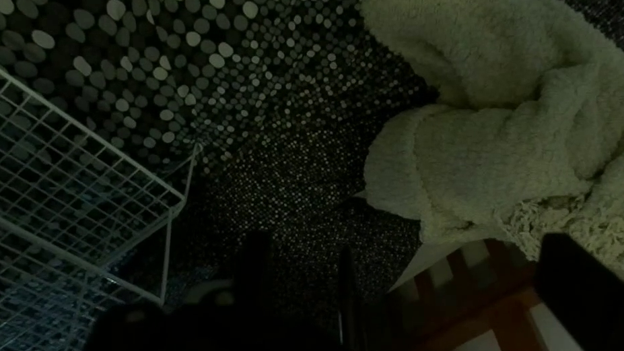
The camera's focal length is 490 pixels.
Prompt: What's the depth of pixel (342, 146) in this frame in centimeters? Round it.
Response: 81 centimetres

Prompt: In the actual world, pixel (360, 46) is how far from pixel (290, 292) in centimeters? Round it.
Response: 47 centimetres

Prompt: please estimate depth for pixel (110, 44)
[centimeters] Round it.
Response: 72 centimetres

Prompt: Tell me the distance from the viewpoint to pixel (334, 244). [centimeters] Round it.
Response: 91 centimetres

